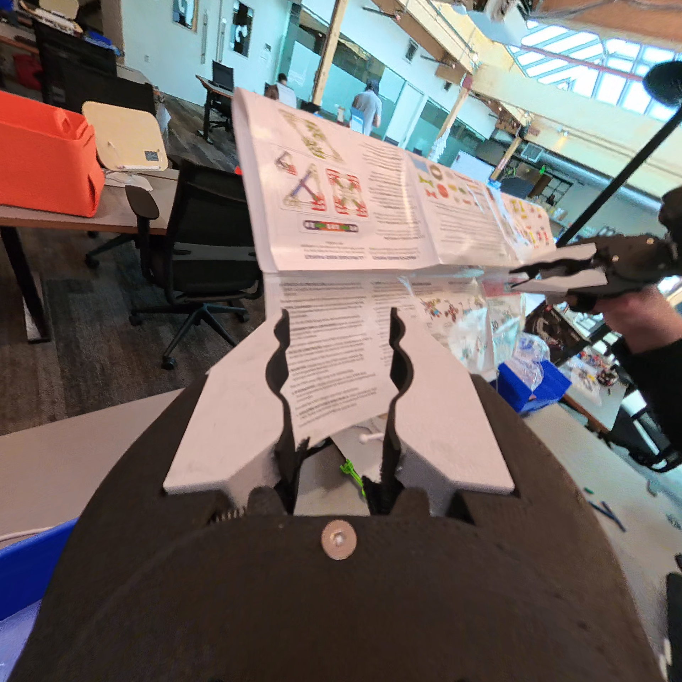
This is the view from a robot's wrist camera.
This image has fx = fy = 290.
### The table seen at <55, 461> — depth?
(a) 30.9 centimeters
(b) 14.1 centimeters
a

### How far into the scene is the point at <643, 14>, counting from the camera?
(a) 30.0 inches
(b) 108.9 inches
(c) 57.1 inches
b

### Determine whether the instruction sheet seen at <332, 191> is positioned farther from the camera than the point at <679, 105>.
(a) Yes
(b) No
b

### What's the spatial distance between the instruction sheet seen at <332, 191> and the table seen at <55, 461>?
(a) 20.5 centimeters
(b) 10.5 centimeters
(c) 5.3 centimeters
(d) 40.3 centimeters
d

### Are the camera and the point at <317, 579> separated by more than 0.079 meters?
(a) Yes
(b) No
b

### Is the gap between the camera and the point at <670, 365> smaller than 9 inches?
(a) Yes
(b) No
b

